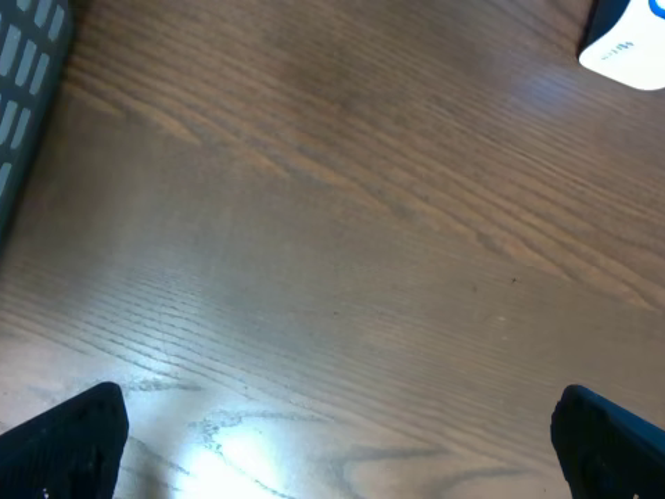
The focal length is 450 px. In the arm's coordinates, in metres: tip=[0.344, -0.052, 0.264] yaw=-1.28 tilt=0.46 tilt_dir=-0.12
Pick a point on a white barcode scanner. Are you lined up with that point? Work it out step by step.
White barcode scanner: at (653, 43)
Going straight down, the gripper lands at: (268, 278)
Gap right in the image ≈ 0.297 m
Gap up in the image ≈ 0.192 m
Image right, in the arm's axes = (cos(yaw), sin(yaw)) = (cos(-1.28), sin(-1.28)) = (0.287, -0.958)
Image up, in the arm's axes = (-sin(yaw), cos(yaw)) = (0.958, 0.287)
Move = gap right × image right + gap up × image up = 0.297 × (0.287, -0.958) + 0.192 × (0.958, 0.287) = (0.269, -0.229) m
Goal = tip + move = (0.344, -0.052) + (0.269, -0.229) = (0.613, -0.281) m
Length of the move = √(0.269² + (-0.229)²) = 0.353 m
Lined up (within 0.02 m)? 0.353 ≥ 0.02, so no
